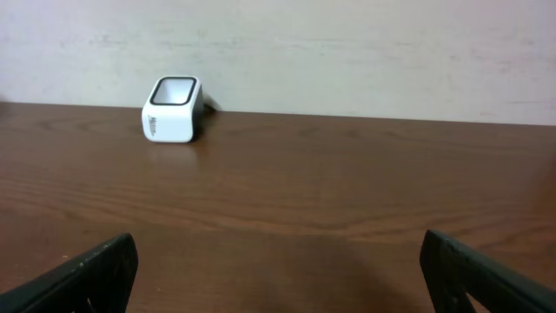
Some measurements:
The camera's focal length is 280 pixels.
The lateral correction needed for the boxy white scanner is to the left.
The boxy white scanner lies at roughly 47.0 cm from the camera.
